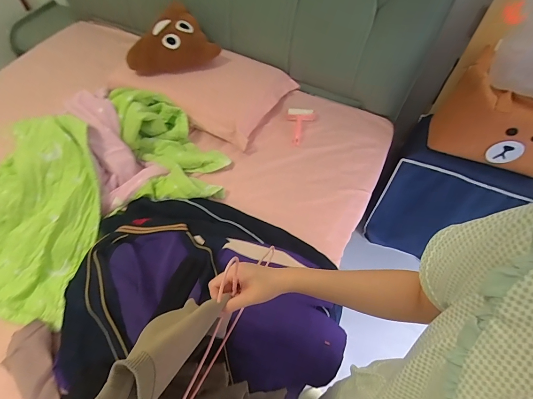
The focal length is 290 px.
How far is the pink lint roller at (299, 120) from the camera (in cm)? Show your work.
Edges: (297, 108), (297, 144)
Physical span ≈ 14.2 cm
Apparent span = 144 - 108 = 36 px
Distance = focal length × physical span / apparent span = 290 × 14.2 / 36 = 114.4 cm
